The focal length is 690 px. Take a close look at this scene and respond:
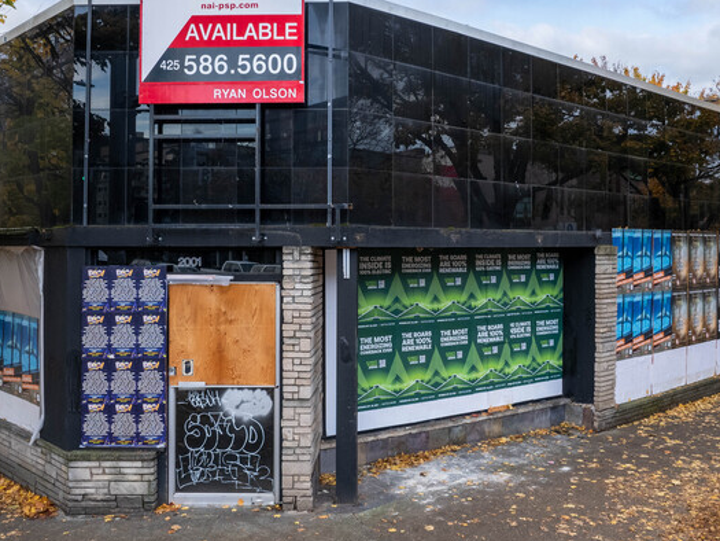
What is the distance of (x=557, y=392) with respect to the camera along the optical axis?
12.1 meters

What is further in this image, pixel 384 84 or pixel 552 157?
pixel 552 157

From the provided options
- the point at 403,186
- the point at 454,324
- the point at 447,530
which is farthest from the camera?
the point at 454,324

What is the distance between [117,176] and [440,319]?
200 inches

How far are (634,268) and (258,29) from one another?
8131 millimetres

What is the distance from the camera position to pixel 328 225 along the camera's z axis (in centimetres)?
811

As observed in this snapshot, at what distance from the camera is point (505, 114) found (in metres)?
10.3

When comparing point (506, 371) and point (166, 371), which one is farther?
point (506, 371)

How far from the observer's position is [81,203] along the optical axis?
8.37m

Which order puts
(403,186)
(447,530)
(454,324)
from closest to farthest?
(447,530) → (403,186) → (454,324)

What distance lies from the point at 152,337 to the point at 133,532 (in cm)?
210

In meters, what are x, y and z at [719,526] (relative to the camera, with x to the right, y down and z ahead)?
(3.99, 2.83, 7.69)

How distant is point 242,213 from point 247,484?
10.5ft

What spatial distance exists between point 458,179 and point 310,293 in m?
2.92

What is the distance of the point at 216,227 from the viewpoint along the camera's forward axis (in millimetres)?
8097

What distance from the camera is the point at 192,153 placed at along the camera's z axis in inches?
328

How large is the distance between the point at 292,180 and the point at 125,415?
338 centimetres

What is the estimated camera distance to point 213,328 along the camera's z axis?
27.0ft

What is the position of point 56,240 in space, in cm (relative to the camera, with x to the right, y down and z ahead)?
(-362, -37, 833)

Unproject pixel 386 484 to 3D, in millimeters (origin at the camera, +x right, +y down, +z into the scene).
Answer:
(345, 2732, 9033)

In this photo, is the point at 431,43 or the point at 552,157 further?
the point at 552,157

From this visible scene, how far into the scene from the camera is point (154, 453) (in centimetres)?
816

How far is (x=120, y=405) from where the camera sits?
824 cm
